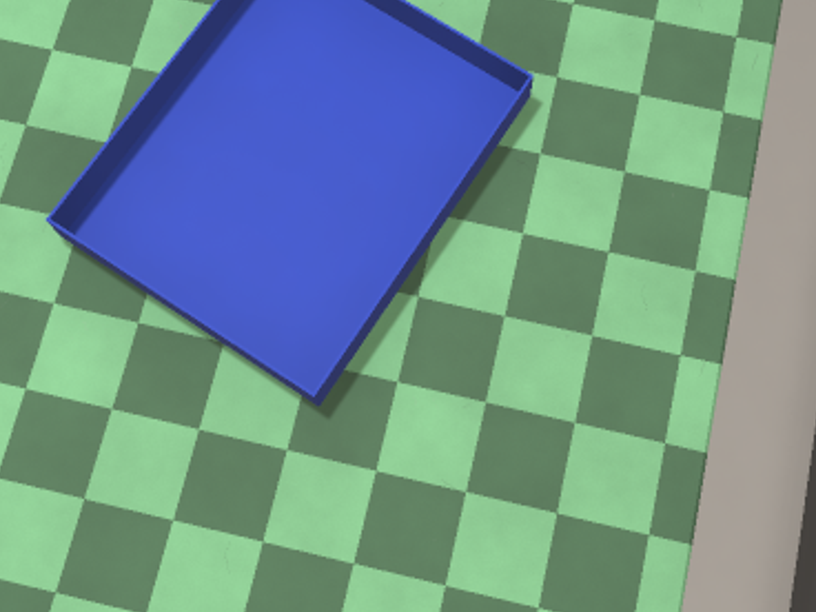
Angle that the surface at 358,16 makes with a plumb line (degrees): 90
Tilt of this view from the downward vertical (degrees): 14
